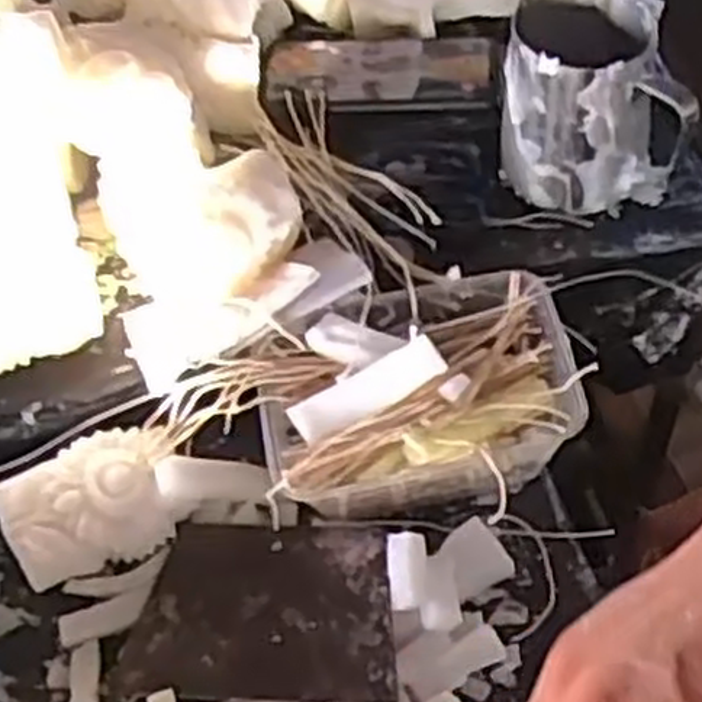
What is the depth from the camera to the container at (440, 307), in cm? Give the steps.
Edges: (260, 427), (580, 371)
Physical span across the view ~ 18.1 cm
Apparent span = sqrt((580 - 260)**2 + (427 - 371)**2) = 325 px
Focal length ~ 1080 px
Depth = focal length * physical span / apparent span = 1080 * 18.1 / 325 = 60.1 cm
